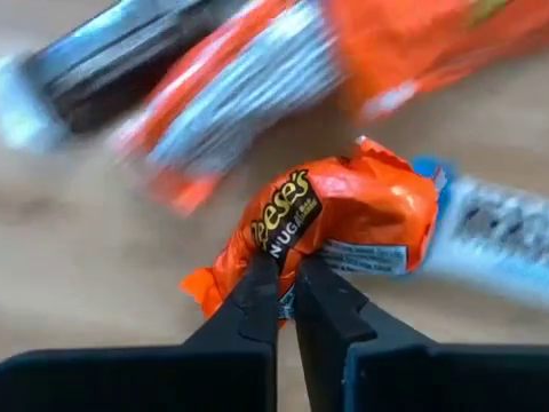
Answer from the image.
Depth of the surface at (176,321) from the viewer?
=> approx. 12.4 centimetres
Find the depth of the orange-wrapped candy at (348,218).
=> approx. 9.7 centimetres
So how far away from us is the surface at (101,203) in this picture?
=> approx. 11.8 centimetres
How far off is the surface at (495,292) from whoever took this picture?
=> approx. 11.9 centimetres
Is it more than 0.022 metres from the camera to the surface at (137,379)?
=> yes
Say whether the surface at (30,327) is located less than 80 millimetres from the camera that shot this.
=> no
